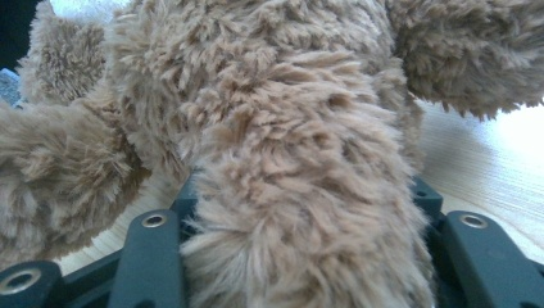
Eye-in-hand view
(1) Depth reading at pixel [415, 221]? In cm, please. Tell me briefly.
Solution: 6.6cm, roughly.
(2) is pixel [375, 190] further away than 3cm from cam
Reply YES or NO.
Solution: YES
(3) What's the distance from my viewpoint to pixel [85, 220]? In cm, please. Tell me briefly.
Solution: Pixel [85, 220] sits about 10.3cm away.
